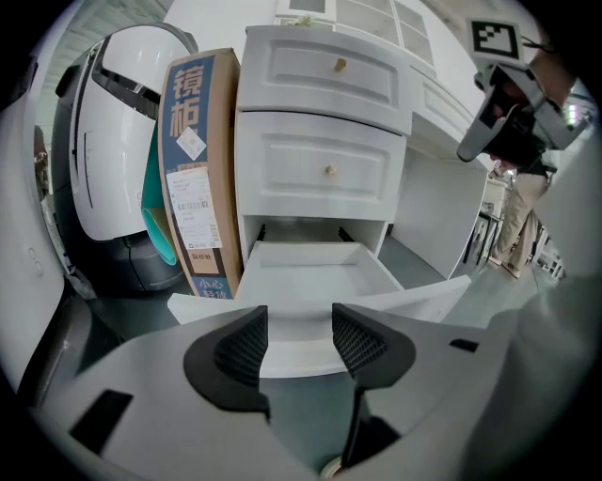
- range to the tall brown-and-blue cardboard box near 198,169 (centimeters): 22.7
- the spot at 191,177 distance from the shallow white wooden bottom drawer near 309,267 (centimeters): 38.9
- closer to camera (the shallow white wooden bottom drawer near 309,267 vs the spot at 244,191): spot at 244,191
- distance camera to the spot at 191,177 (centimeters): 23.0
- which nearer the spot at 319,204 or the spot at 400,262: spot at 319,204
